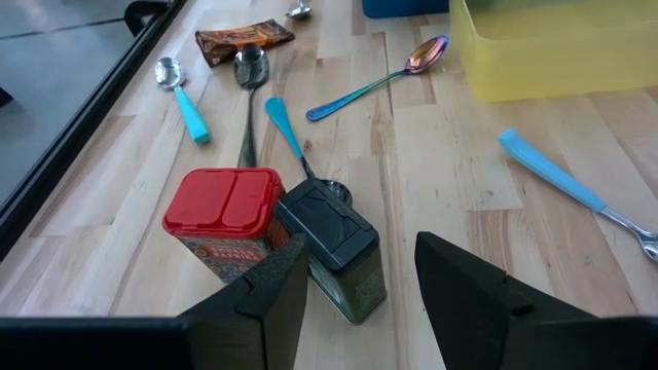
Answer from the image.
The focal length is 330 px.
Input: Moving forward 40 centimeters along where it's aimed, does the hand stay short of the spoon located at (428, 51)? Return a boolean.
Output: false
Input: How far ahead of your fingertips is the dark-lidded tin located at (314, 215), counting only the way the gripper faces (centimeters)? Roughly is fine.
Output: Approximately 6 centimeters.
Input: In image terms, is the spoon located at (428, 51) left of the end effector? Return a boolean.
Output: false
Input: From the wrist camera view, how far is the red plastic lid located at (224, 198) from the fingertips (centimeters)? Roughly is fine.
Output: About 11 centimeters from the red plastic lid located at (224, 198).
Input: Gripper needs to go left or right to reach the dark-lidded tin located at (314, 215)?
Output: I'm going with left.
